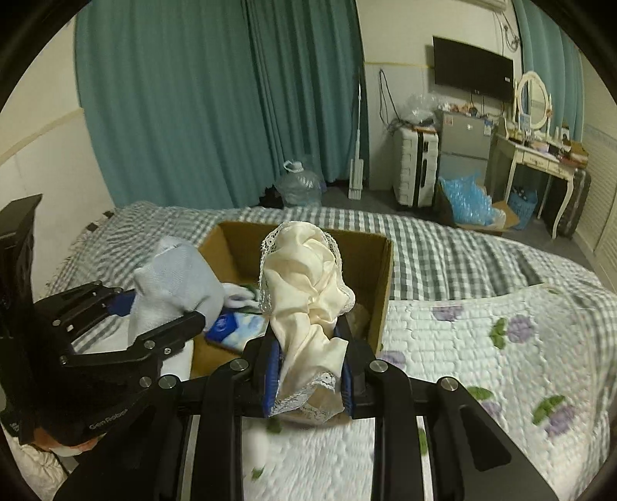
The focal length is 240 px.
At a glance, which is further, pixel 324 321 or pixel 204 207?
pixel 204 207

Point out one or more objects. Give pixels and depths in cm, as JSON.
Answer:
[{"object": "bed", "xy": [482, 347], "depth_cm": 22.3}, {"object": "cream cloth", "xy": [305, 293], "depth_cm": 11.5}]

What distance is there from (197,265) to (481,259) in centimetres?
41.4

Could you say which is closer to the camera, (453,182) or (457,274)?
(457,274)

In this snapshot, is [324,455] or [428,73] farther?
[428,73]

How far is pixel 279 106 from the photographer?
174.5cm

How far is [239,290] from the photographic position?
0.924 ft

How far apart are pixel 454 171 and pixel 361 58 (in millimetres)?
1147

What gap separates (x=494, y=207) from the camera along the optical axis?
1232 millimetres

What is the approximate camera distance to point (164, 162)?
966mm

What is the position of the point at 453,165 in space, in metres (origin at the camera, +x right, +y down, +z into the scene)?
(1.016, -0.647, 1.339)

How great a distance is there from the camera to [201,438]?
0.043 m

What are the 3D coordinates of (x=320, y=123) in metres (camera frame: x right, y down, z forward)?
(0.114, -1.157, 1.794)

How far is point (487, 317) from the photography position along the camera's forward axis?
0.245m

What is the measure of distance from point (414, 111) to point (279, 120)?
1.137 meters

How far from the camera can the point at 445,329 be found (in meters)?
0.259

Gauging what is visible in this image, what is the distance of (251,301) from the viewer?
298 mm

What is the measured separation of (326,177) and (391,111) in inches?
33.49
